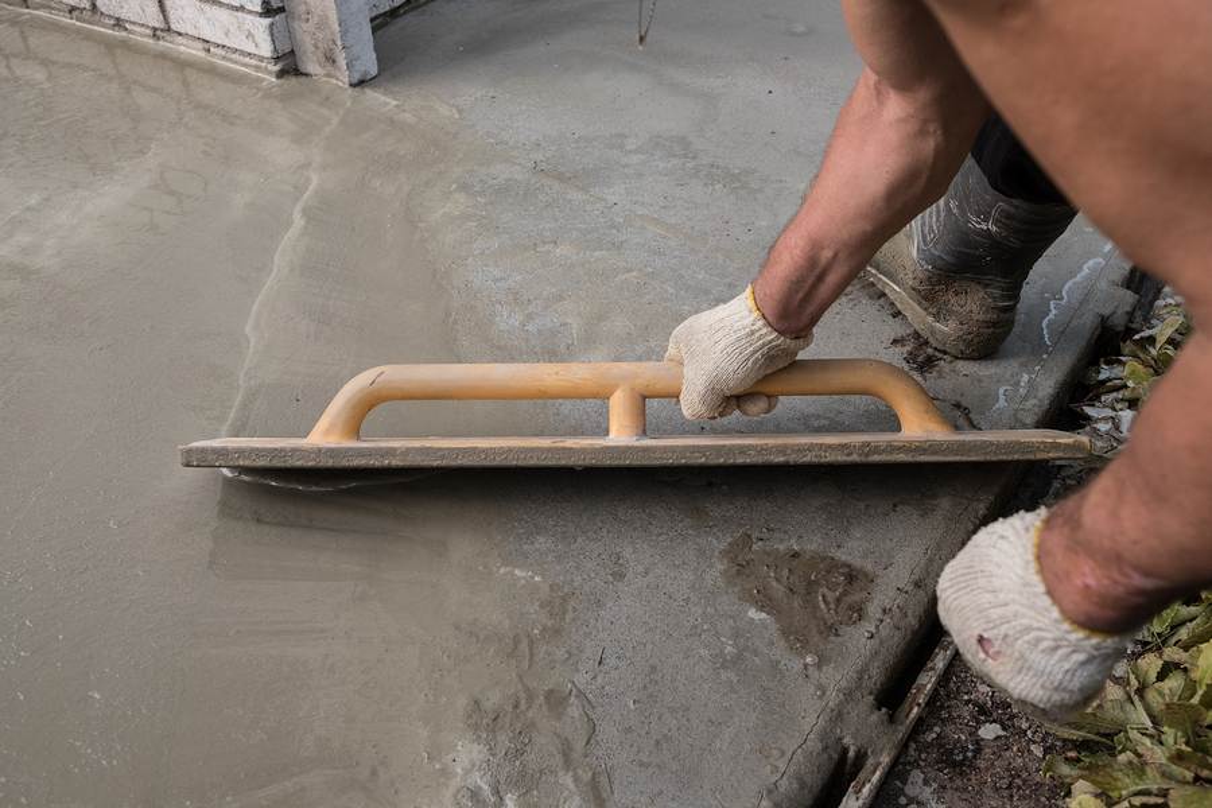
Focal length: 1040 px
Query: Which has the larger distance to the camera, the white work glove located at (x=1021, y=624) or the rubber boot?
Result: rubber boot
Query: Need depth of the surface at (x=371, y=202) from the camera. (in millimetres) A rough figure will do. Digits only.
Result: 1430
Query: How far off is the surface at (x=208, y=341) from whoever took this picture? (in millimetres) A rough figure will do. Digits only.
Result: 1202
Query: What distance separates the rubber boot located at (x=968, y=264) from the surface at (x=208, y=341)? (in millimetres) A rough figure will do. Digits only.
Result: 864
